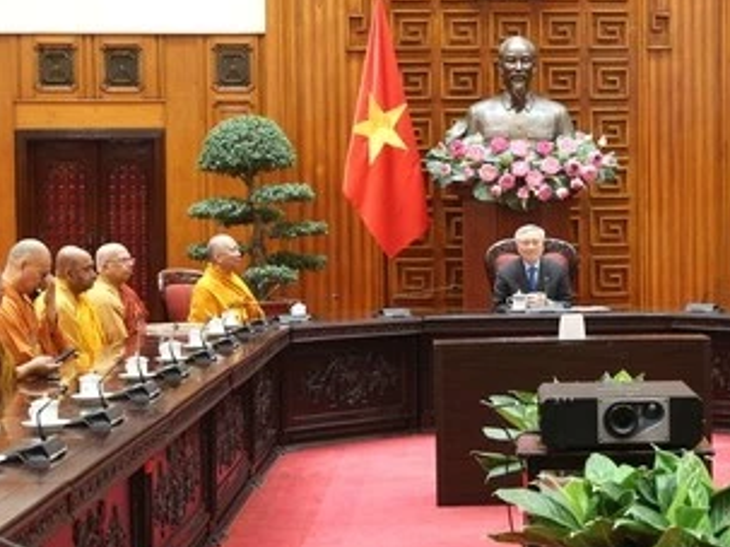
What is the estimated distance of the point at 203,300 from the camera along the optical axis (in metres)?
8.64

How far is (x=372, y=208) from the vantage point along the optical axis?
34.8ft

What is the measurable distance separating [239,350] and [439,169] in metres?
2.96

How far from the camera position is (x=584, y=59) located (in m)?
11.3

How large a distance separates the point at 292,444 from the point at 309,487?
1229 millimetres

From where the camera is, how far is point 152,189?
1147 centimetres

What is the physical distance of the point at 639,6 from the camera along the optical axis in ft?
36.8

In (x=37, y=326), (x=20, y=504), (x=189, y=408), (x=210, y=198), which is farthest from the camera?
(x=210, y=198)

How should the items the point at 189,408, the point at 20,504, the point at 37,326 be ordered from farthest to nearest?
the point at 37,326 → the point at 189,408 → the point at 20,504

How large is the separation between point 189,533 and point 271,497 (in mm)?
1521

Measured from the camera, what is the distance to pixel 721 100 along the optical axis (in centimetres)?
1121

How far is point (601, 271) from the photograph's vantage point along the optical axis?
11279mm

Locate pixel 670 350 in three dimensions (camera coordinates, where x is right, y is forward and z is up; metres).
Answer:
(1.28, 6.71, -0.33)

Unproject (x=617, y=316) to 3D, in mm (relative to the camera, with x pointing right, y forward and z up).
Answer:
(1402, 8884, -242)

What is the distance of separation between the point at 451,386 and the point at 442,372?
8 cm

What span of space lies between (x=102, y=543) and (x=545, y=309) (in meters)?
4.73

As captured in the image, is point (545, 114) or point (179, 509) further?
point (545, 114)

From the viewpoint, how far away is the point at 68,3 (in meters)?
11.4

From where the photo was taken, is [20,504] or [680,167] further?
[680,167]

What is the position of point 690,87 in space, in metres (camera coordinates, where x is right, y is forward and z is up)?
(2.29, 11.23, 1.31)

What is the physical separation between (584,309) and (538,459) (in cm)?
524

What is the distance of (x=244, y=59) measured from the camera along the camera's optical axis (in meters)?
11.4

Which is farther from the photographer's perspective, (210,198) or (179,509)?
(210,198)
